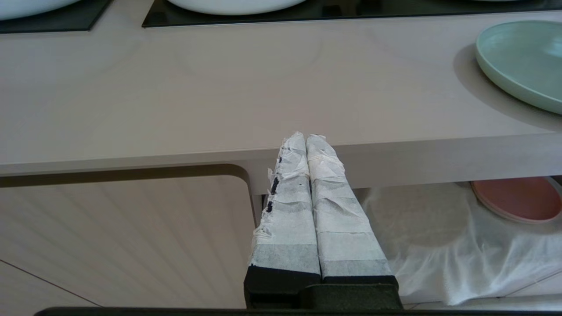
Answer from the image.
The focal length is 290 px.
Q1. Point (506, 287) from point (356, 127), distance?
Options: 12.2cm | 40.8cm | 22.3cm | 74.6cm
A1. 74.6cm

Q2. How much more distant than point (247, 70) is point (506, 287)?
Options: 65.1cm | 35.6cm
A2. 35.6cm

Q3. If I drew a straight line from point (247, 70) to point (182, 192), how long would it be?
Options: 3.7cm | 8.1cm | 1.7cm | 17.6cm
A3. 17.6cm

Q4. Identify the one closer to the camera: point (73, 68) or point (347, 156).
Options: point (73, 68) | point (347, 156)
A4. point (347, 156)

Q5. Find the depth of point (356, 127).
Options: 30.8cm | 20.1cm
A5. 30.8cm

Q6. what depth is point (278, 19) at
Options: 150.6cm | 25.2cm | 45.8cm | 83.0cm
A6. 45.8cm

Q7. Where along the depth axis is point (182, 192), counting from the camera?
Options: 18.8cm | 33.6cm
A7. 33.6cm

